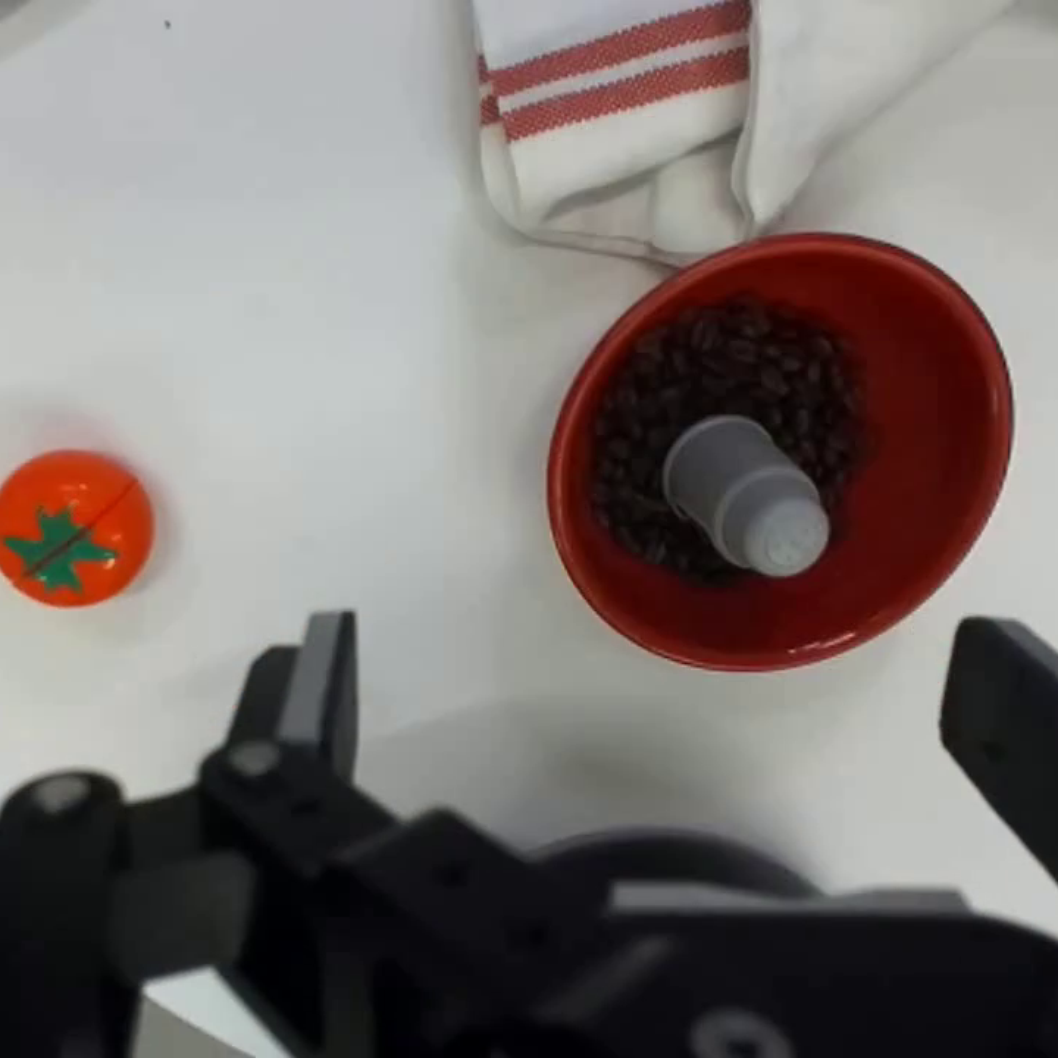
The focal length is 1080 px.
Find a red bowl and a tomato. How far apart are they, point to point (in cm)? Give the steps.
Red bowl: pixel (923, 443), depth ≈ 41.2 cm
Tomato: pixel (69, 531), depth ≈ 38.7 cm
Difference in the image plane ≈ 31.9 cm
Depth difference = 41.2 − 38.7 = 2.5 cm
Total distance = √(difference in the image plane² + depth difference²) = √(31.9² + 2.5²) = 32.0 cm
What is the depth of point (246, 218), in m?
0.39
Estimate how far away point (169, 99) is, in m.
0.37
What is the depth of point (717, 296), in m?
0.40
